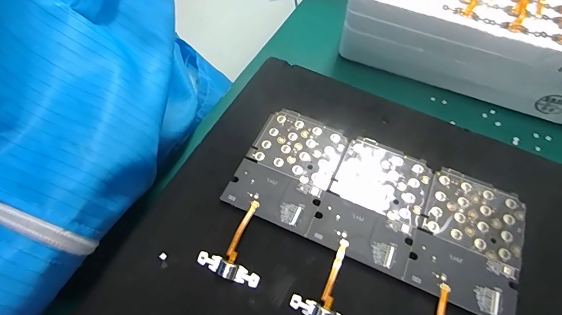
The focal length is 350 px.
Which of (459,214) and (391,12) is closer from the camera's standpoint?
(459,214)

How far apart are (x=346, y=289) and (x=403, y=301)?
0.030 m

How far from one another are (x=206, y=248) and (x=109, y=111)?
8.9cm

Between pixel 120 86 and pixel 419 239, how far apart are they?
0.183 m

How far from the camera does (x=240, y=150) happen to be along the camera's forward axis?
0.229m

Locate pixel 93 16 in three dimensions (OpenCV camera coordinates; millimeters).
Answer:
(-98, -74, 183)

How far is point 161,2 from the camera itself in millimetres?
207

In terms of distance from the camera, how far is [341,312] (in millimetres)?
178

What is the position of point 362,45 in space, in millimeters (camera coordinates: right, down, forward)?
(69, -95, 296)

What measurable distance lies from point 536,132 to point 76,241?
32.6 cm

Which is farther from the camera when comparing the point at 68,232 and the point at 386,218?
the point at 386,218

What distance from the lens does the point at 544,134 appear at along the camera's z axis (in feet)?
0.912

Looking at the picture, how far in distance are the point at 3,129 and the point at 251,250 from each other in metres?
0.133

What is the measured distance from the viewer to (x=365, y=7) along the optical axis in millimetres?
265

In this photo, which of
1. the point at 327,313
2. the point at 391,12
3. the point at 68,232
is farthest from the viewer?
the point at 391,12

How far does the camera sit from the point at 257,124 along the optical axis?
0.241m

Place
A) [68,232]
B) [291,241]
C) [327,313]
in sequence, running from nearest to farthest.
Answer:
[68,232]
[327,313]
[291,241]

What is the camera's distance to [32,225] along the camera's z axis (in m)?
0.148

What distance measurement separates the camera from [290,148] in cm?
23.0

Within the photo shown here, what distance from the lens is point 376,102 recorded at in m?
0.258

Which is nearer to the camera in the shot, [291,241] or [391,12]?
[291,241]

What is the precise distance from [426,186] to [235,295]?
129 mm

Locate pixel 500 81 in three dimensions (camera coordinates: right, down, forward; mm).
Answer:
(168, -58, 267)
